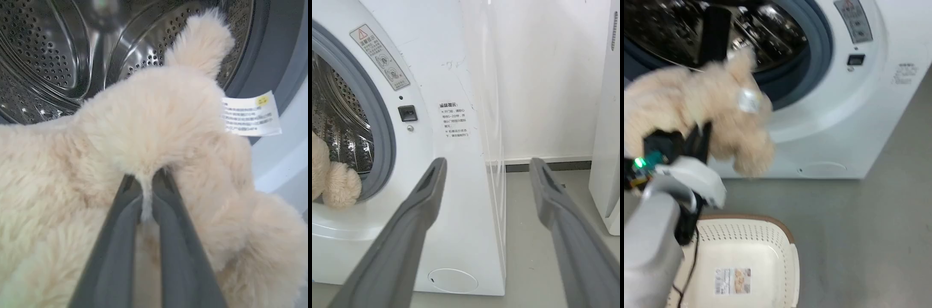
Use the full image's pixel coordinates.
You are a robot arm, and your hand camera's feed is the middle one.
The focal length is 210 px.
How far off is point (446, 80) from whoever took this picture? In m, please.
0.246 m
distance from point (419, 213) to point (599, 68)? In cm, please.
79.3 cm
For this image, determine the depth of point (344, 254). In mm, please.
493 mm
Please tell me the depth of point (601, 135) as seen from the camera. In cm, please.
56.5 cm
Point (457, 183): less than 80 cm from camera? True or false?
True
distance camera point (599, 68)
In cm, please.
65.2 cm
